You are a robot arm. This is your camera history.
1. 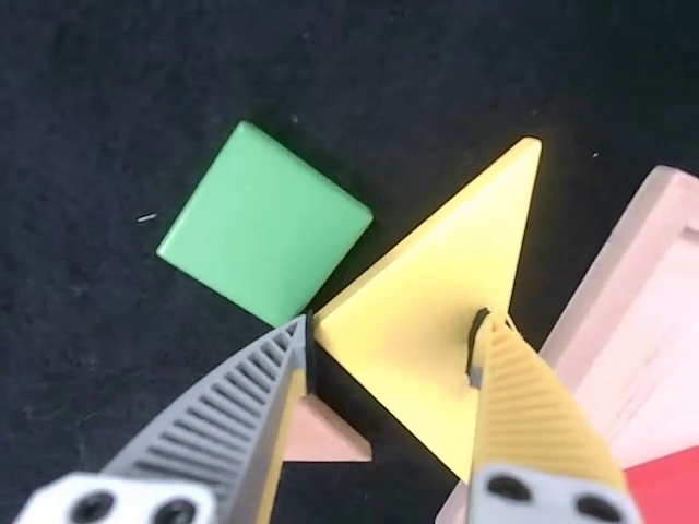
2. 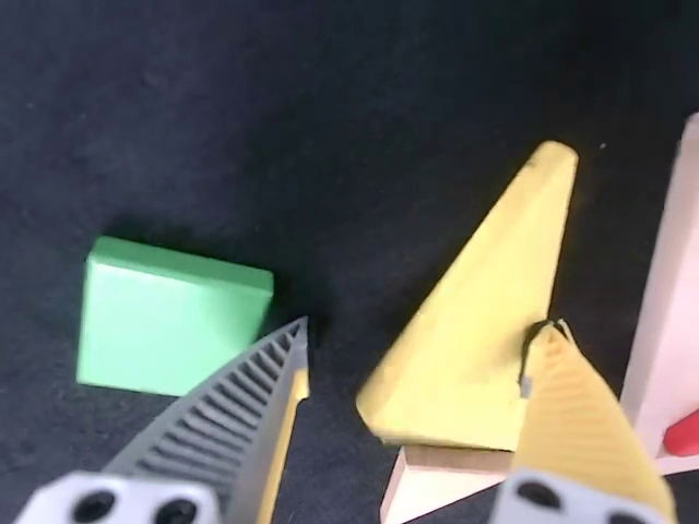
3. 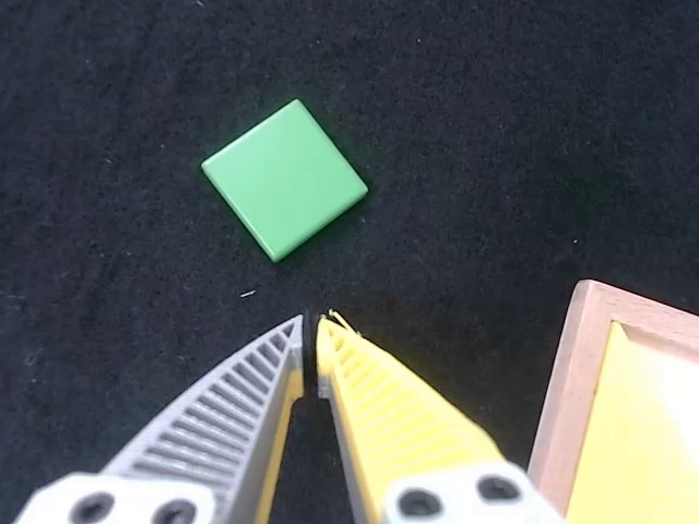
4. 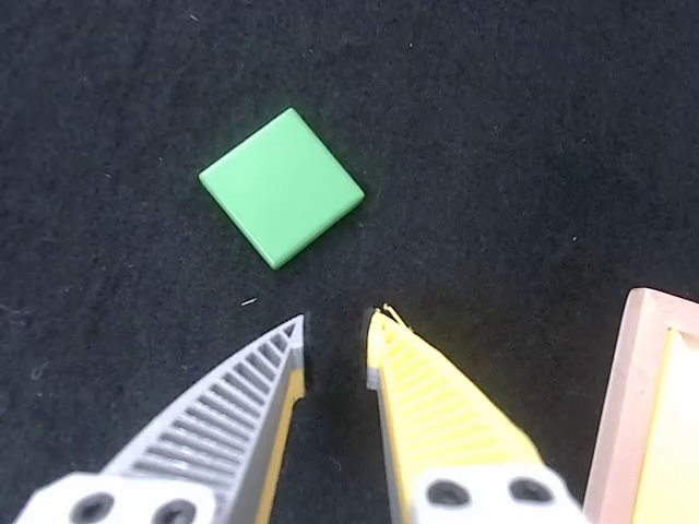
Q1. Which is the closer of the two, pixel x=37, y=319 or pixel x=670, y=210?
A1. pixel x=37, y=319

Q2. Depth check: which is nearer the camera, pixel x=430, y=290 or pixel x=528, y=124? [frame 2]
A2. pixel x=528, y=124

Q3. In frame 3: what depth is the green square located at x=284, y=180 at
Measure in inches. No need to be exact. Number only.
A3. 6

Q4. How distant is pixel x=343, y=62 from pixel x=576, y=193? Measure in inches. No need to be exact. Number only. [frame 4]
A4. 3

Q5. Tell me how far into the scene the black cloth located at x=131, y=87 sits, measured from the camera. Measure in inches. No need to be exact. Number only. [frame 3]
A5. 6

